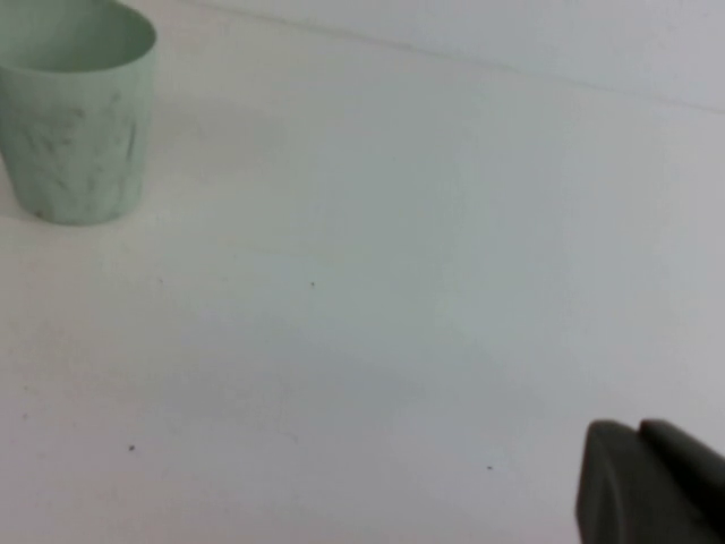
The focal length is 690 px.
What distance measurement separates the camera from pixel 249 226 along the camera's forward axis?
36.9 cm

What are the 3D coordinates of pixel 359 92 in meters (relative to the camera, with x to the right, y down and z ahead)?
(-0.001, -0.141, 0.501)

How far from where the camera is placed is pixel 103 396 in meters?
0.275

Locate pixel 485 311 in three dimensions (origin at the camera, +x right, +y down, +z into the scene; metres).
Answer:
(0.066, 0.013, 0.361)

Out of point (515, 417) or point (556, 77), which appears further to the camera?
point (556, 77)

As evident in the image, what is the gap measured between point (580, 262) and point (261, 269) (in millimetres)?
191

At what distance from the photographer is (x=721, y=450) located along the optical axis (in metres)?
0.326

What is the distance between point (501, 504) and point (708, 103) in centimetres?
46.5

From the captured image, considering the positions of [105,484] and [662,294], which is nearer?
[105,484]

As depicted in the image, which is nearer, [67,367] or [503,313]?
[67,367]

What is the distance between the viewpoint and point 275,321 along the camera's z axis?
324 millimetres

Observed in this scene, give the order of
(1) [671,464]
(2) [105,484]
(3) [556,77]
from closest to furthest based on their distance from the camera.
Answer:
(1) [671,464] < (2) [105,484] < (3) [556,77]

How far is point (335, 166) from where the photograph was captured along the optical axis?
16.81 inches

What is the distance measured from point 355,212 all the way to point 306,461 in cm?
16.8

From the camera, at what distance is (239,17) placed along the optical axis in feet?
1.785

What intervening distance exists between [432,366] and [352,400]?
0.150 feet

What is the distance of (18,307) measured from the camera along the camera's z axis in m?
0.297

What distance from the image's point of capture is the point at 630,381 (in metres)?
0.346

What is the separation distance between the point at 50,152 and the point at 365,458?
18.8 centimetres

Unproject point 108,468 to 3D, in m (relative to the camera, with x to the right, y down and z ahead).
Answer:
(-0.093, 0.067, 0.254)

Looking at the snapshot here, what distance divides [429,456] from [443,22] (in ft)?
1.277

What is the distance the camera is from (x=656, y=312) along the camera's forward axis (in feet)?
1.279

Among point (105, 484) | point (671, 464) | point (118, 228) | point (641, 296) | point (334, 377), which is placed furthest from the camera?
point (641, 296)
